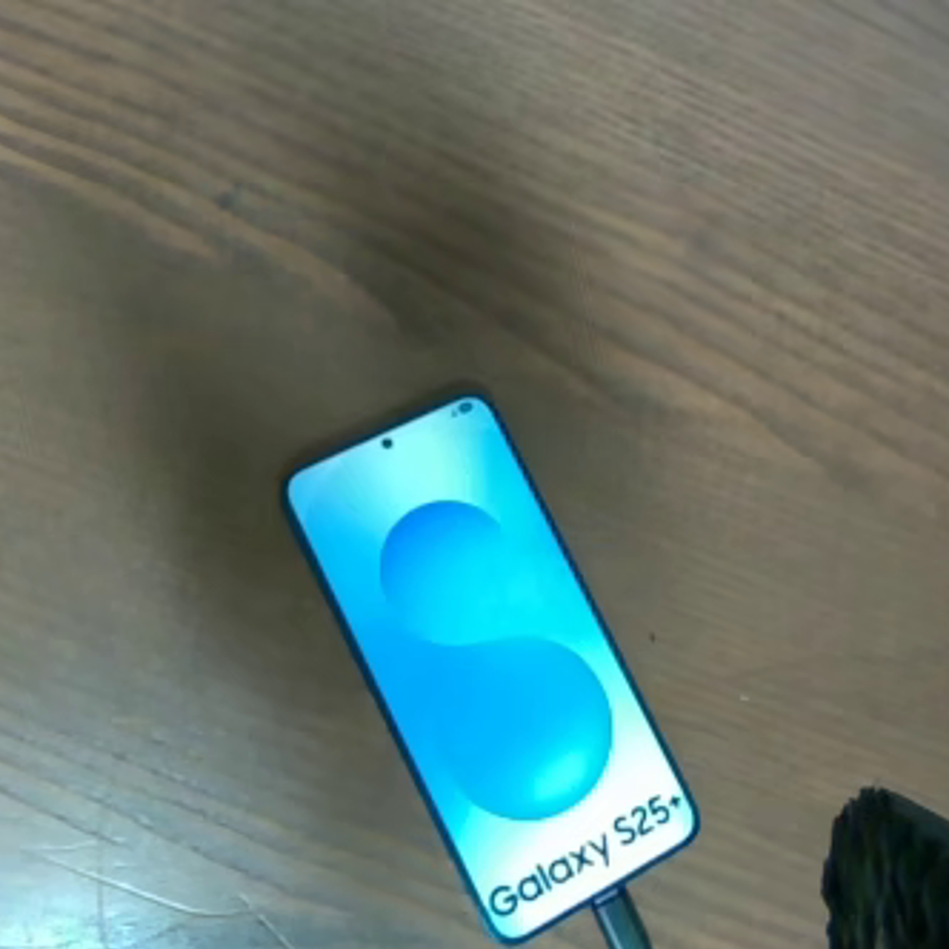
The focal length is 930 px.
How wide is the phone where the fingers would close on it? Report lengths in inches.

About 2.9 inches across.

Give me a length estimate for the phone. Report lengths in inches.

It's 6.1 inches long.

